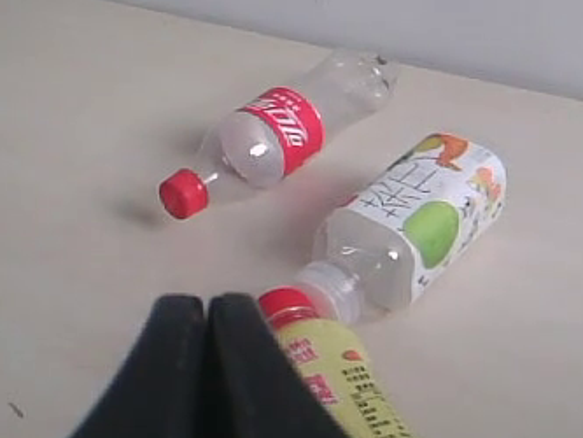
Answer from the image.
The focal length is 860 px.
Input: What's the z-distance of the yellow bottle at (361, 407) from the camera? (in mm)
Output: From where the picture was taken, the yellow bottle at (361, 407) is about 412 millimeters away.
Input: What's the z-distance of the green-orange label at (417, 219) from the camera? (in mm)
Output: From where the picture was taken, the green-orange label at (417, 219) is about 524 millimeters away.
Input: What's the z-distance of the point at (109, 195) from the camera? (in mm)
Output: From where the picture was taken, the point at (109, 195) is about 640 millimeters away.
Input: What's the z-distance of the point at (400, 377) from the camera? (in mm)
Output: From where the picture was taken, the point at (400, 377) is about 510 millimeters away.
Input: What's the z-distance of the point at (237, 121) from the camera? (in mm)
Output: From where the picture was taken, the point at (237, 121) is about 627 millimeters away.
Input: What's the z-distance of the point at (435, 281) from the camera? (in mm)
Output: From where the picture was taken, the point at (435, 281) is about 573 millimeters away.
